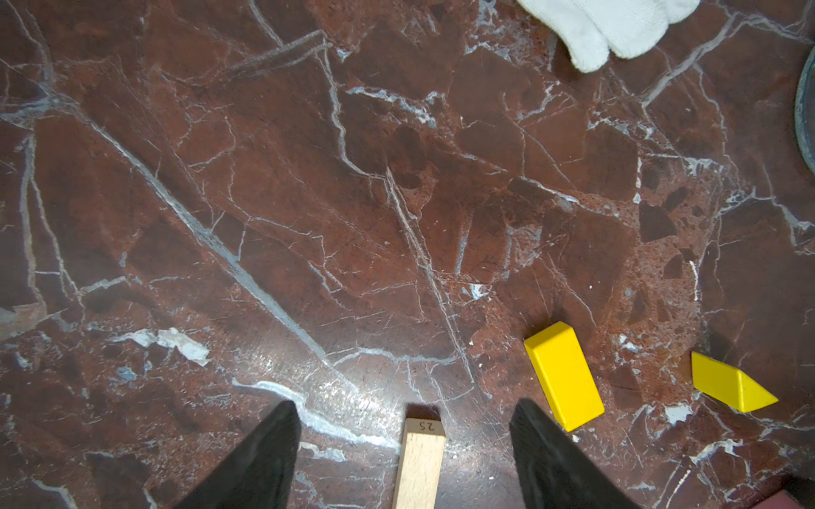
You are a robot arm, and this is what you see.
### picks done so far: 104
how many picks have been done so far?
104 picks

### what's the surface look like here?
Reddish-brown marble-look stone with pale veins

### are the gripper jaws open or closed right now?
The gripper jaws are open, with a wide gap between them.

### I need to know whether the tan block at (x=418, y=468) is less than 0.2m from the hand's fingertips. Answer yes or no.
yes

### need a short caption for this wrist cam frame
Gripper above blocks on a stone surface

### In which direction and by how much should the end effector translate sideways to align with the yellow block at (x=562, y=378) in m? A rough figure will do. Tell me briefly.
Close to 0.10m to the right.

